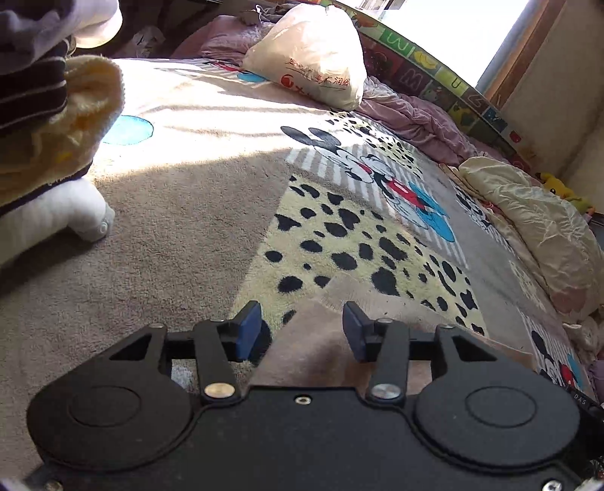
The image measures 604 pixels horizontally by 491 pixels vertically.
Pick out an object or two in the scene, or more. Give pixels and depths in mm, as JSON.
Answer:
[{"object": "blanket", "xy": [211, 113], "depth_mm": 377}]

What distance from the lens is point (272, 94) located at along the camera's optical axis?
23.21 inches

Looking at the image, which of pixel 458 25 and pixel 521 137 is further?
pixel 521 137

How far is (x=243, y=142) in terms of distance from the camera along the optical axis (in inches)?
13.77

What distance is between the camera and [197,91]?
41.8 cm

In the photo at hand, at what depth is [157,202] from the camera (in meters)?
0.207

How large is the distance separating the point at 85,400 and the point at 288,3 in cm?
154.2

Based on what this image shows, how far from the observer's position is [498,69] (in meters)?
1.087

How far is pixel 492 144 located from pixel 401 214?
1358 mm

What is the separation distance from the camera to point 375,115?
91.2cm

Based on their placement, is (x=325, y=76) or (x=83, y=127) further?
(x=325, y=76)

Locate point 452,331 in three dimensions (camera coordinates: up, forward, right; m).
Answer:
(-0.031, 0.087, 0.053)

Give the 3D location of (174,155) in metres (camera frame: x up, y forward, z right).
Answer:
(0.091, 0.262, -0.134)

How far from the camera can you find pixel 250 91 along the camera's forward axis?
1.772 ft

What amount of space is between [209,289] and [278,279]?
5.6 centimetres

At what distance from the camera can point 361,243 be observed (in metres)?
0.308

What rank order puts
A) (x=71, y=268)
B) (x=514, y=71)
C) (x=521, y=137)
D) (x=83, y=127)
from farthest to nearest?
(x=521, y=137)
(x=514, y=71)
(x=71, y=268)
(x=83, y=127)

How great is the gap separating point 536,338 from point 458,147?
86.5 cm
